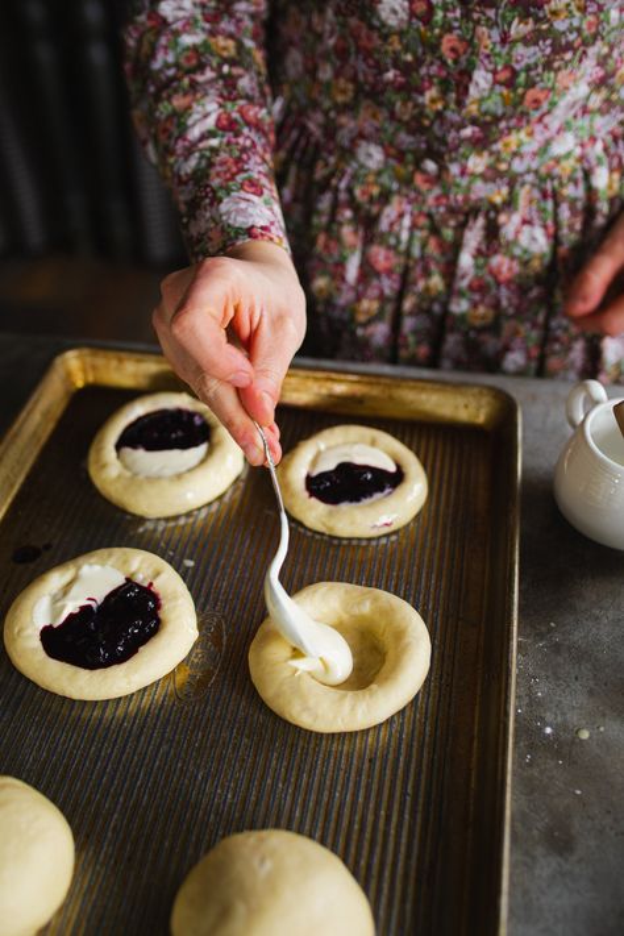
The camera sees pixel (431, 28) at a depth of 60.8cm.
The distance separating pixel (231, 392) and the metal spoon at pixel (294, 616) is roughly 11.1cm.
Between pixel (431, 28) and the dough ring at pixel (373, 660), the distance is 32.5cm.
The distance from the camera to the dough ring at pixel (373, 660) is 59.3cm.
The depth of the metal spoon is 55.8cm.
